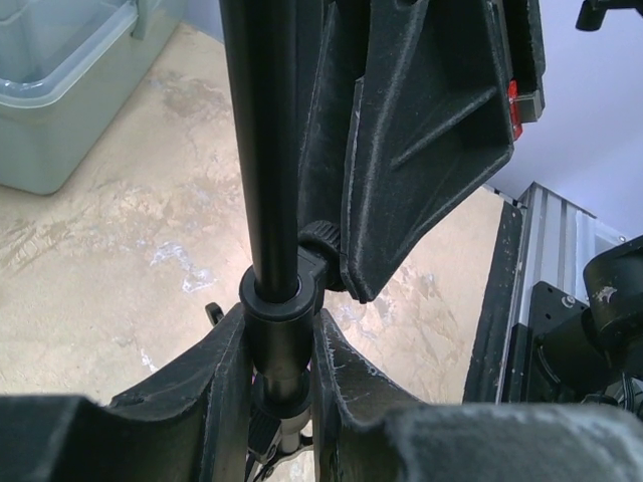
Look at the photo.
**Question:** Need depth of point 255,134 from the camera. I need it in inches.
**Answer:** Maybe 2.8 inches.

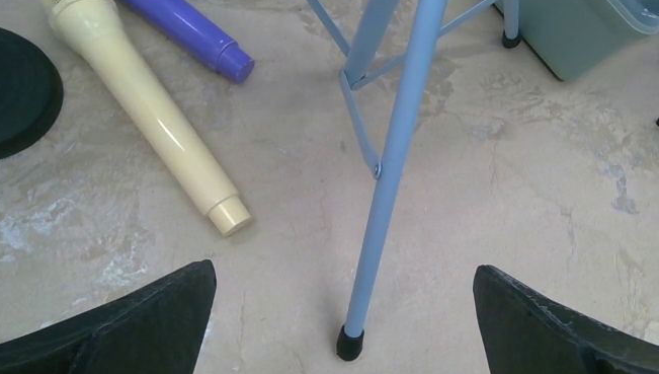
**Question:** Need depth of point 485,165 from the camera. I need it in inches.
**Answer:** Maybe 16.2 inches.

